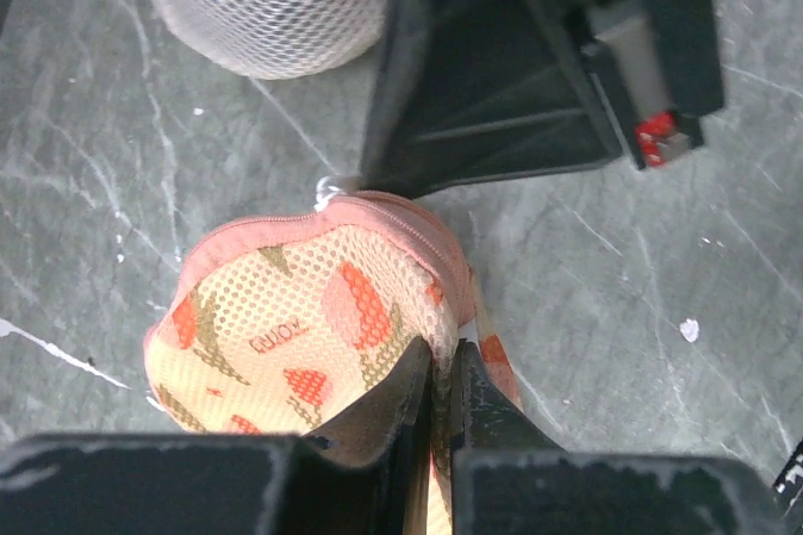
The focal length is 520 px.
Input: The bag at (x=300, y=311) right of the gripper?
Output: No
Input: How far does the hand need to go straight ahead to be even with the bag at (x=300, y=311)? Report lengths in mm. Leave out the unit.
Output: 16
